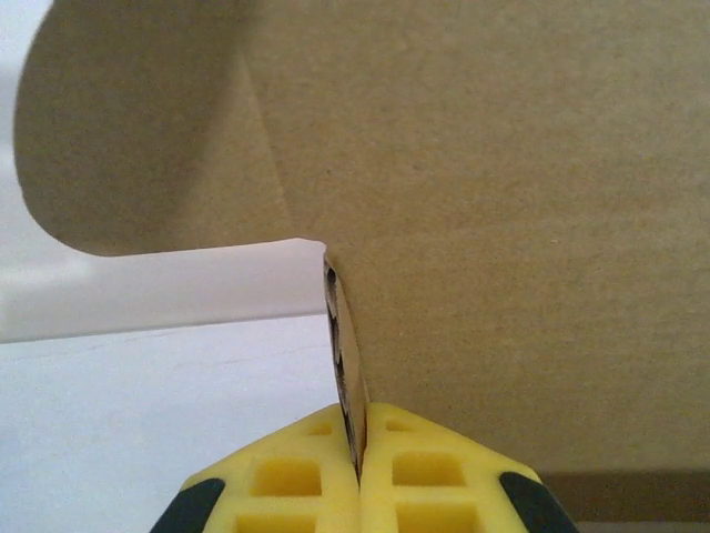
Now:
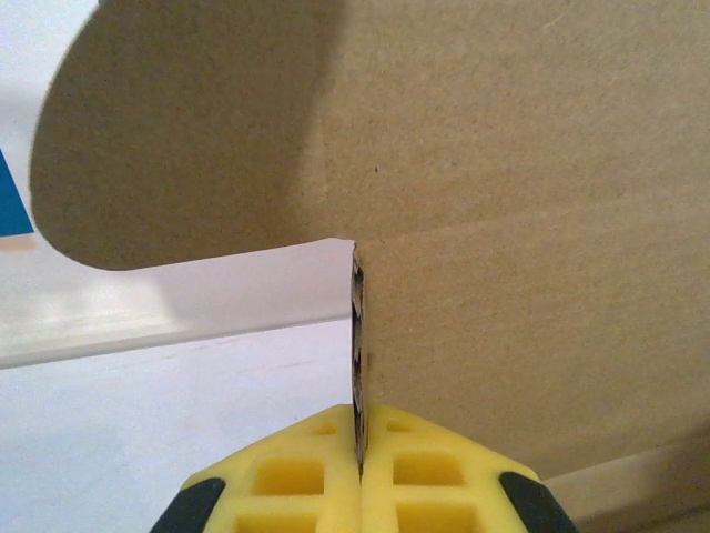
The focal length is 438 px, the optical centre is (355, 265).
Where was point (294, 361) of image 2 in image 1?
[234, 358]
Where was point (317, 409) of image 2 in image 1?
[260, 407]
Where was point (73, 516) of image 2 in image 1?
out of view
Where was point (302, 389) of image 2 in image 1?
[243, 386]
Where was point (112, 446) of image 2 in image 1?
[20, 444]
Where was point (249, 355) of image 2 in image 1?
[184, 350]
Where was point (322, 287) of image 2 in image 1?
[266, 284]
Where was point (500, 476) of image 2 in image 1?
on the gripper
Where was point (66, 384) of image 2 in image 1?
out of view
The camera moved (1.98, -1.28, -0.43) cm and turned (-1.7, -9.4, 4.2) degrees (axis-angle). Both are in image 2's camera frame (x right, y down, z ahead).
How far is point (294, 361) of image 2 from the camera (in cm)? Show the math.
Same point in image 1: (234, 358)
Lens distortion: small
With the camera's turn undone = (234, 358) rotated by (1.7, 9.4, -4.2) degrees = (315, 348)
Parallax in x = 315 − 294 = 21 px
Pixels from centre = 315 − 355 = -40 px
Depth = (focal length × move right − pixels from centre × move ahead) ÷ parallax = (438 × 1.98 − (-40) × (-0.43)) ÷ 21 = (867.24 − 17.2) ÷ 21 = 850.04 ÷ 21 = 40.5 cm
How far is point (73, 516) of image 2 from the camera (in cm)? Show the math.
Same point in image 1: out of view, so can't triangulate
Depth by eye ≈ 27.0 cm
